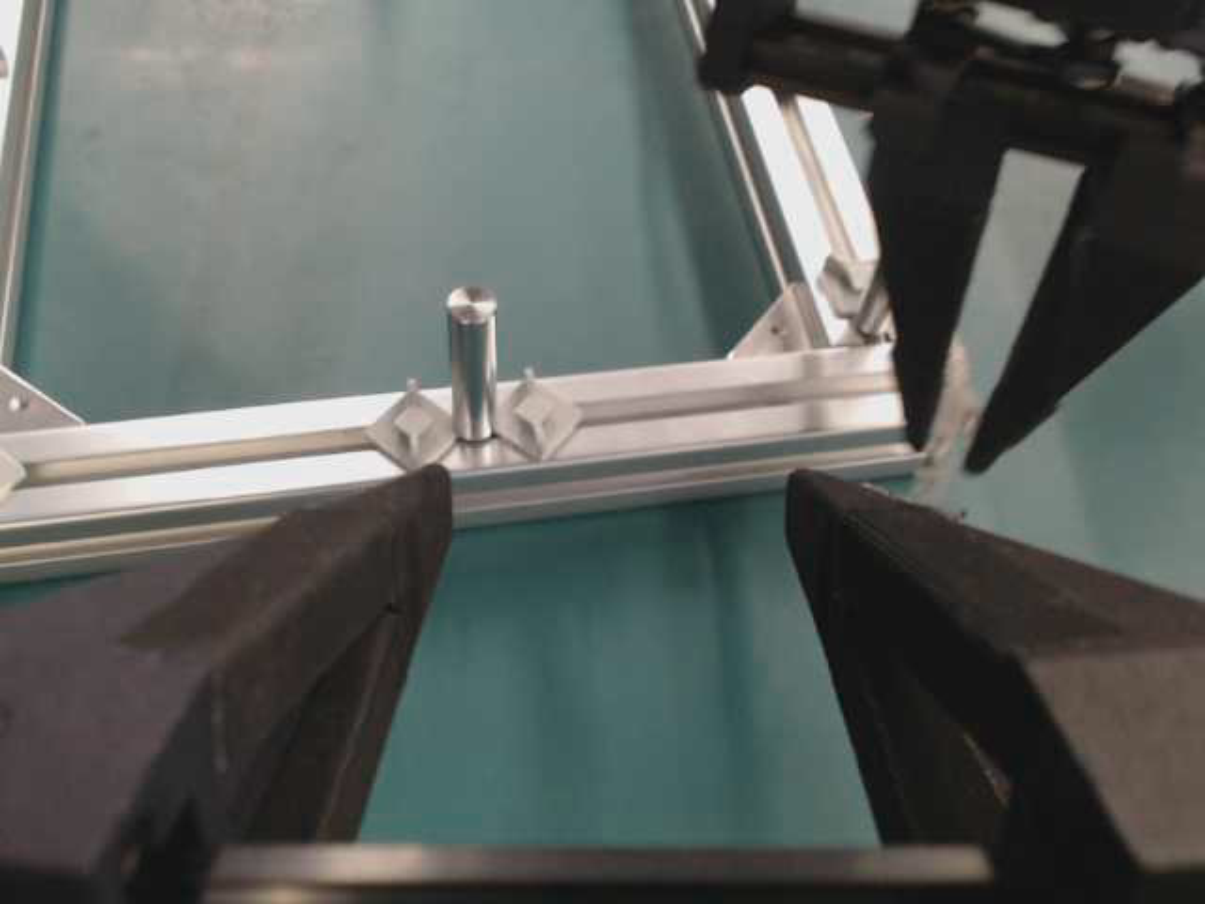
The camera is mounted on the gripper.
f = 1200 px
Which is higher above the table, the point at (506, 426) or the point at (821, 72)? the point at (821, 72)
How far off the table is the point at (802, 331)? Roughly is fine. 0.02 metres
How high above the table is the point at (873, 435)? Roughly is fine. 0.02 metres
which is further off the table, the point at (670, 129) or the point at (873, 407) the point at (873, 407)
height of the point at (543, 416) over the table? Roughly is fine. 0.04 metres
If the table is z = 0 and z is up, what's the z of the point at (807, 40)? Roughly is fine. 0.13 metres
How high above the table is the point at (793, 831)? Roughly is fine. 0.00 metres
